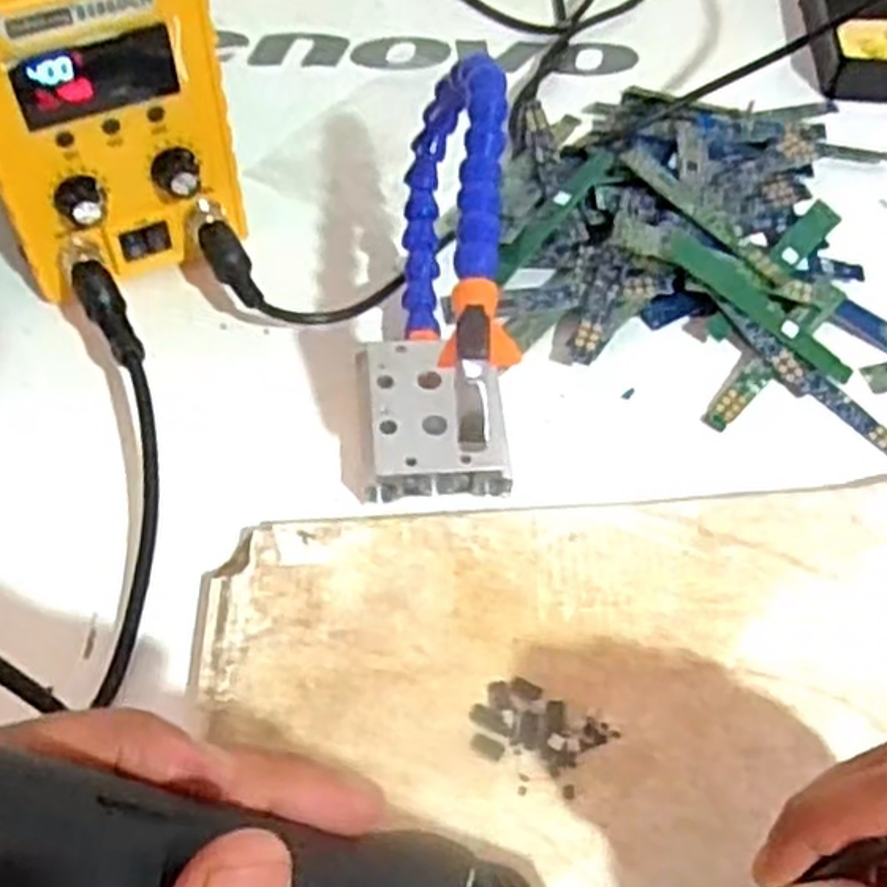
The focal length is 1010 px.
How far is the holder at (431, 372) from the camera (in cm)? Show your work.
Edges: (470, 55), (487, 497)
Actual span ≈ 17.2 cm
Span in pixels = √((487 - 470)² + (497 - 55)²) = 442 px
Depth = focal length × actual span / span in pixels = 1010 × 17.2 / 442 = 39.3 cm
